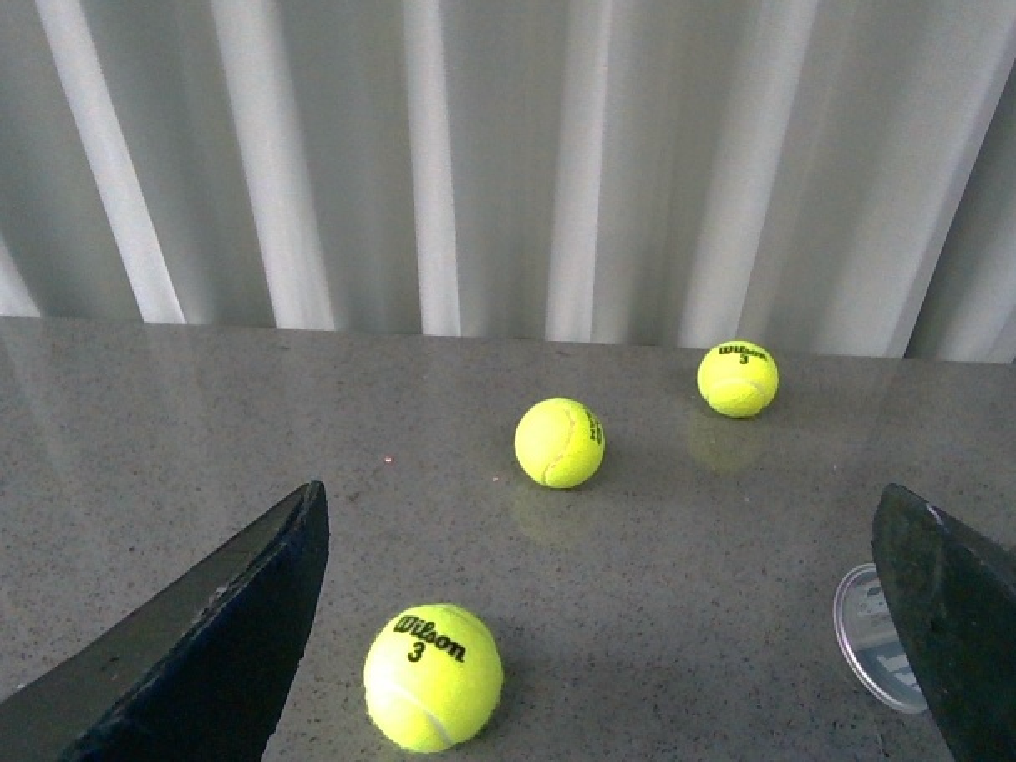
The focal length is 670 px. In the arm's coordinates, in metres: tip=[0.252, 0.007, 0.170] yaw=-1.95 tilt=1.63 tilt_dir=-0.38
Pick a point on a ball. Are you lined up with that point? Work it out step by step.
Ball: pixel (431, 677)
Where the gripper would land if lowered straight down: below the picture
Offset right in the picture: about -0.050 m
Offset up in the picture: about 0.131 m
Picture right, in the arm's axes = (cos(yaw), sin(yaw)) = (cos(-1.95), sin(-1.95)) = (-0.370, -0.929)
Picture up, in the arm's axes = (-sin(yaw), cos(yaw)) = (0.929, -0.370)
Move = offset right * picture right + offset up * picture up = -0.050 * (-0.370, -0.929) + 0.131 * (0.929, -0.370) = (0.140, -0.002) m
Goal = tip + move = (0.252, 0.007) + (0.140, -0.002) = (0.392, 0.005) m
Distance to move = sqrt(0.140^2 + (-0.002)^2) = 0.140 m
Lined up (within 0.02 m)? 0.140 >= 0.02, so no
